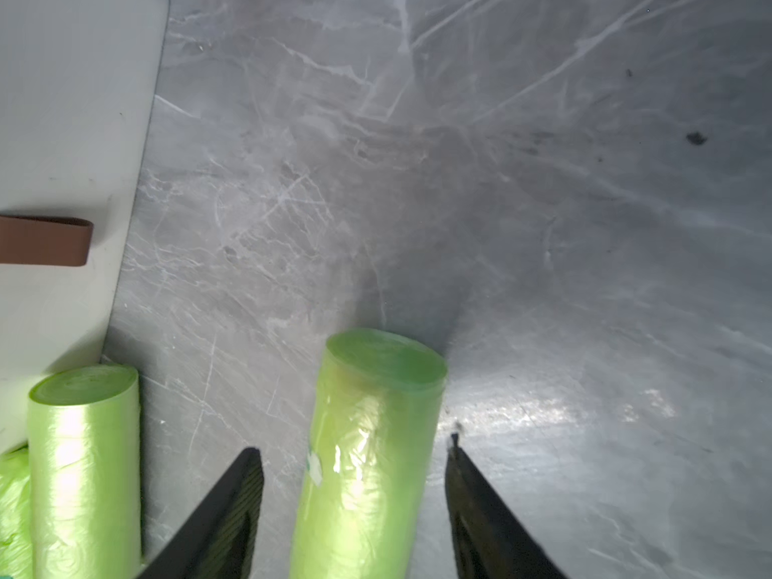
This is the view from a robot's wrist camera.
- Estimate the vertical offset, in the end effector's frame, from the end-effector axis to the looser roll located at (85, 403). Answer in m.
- You'd move 0.043 m down.
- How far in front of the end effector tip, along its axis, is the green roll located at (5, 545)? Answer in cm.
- It's 4.7 cm.
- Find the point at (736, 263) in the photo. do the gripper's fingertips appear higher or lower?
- The gripper's fingertips are lower in the photo.
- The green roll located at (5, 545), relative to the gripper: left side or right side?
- Left, that's it.
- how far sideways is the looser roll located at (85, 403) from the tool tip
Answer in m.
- From here, 0.137 m left.
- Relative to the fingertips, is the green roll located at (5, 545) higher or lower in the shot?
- The green roll located at (5, 545) is lower in the shot.
